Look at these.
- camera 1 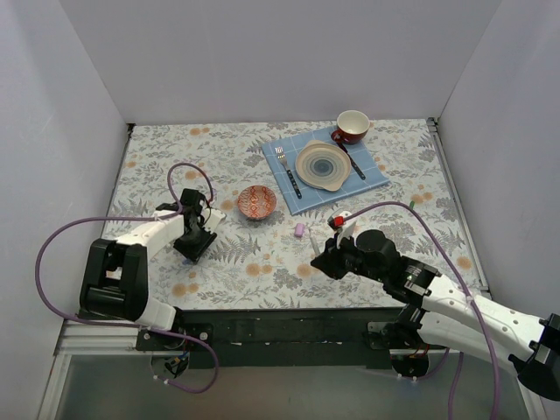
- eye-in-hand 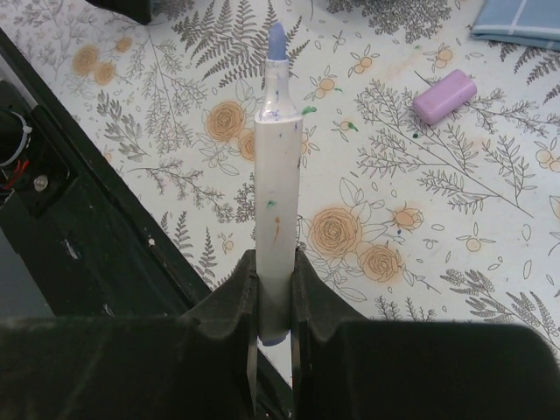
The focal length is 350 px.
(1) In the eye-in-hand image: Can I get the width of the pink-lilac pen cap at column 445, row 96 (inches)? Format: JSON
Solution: {"value_in": 0.9}
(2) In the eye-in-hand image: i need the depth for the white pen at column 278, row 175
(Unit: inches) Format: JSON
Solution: {"value_in": 3.8}
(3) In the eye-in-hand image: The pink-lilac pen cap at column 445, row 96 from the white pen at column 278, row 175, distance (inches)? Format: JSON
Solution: {"value_in": 7.9}
